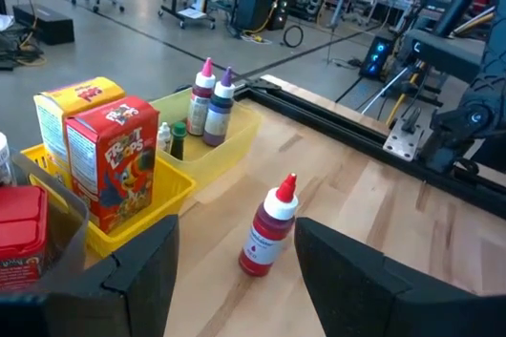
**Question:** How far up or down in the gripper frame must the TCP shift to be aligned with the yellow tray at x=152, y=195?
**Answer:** 88mm down.

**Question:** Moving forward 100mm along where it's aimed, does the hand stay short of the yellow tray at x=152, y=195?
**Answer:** Yes.

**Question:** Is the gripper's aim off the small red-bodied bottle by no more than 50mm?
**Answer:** No.

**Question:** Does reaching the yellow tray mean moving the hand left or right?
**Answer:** Left.

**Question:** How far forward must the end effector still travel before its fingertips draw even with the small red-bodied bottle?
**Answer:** 142mm.

